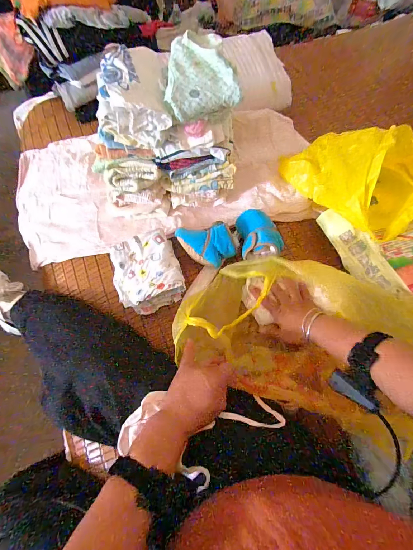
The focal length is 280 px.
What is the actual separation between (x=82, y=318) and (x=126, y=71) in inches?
19.36

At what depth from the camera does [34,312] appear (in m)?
0.650

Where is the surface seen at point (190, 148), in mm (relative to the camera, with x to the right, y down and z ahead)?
(-30, -238, 529)

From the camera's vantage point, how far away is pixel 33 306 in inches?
25.90

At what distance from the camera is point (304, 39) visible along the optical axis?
4.247 feet

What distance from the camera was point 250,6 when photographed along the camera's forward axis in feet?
3.776

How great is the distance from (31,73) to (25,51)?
0.195 feet

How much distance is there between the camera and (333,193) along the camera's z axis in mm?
604

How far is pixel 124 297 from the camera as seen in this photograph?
1.945ft

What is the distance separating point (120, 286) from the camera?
0.602 metres

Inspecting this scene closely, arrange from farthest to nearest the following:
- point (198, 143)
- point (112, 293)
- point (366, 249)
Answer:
point (112, 293) → point (366, 249) → point (198, 143)

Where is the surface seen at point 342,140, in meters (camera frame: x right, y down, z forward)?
(0.301, -0.299, 0.622)

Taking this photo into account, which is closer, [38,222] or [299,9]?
[38,222]

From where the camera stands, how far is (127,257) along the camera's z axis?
23.82 inches

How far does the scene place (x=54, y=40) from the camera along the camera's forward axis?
71.0 cm

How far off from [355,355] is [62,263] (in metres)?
0.659

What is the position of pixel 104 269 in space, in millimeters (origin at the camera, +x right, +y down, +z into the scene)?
(-240, -12, 661)

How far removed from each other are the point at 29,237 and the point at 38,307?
0.218m

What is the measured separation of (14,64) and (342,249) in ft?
3.928

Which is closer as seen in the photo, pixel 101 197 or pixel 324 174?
pixel 324 174

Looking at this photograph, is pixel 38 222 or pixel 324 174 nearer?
pixel 324 174

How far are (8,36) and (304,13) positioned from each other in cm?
114.5

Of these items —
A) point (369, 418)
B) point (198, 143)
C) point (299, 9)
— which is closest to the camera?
point (369, 418)
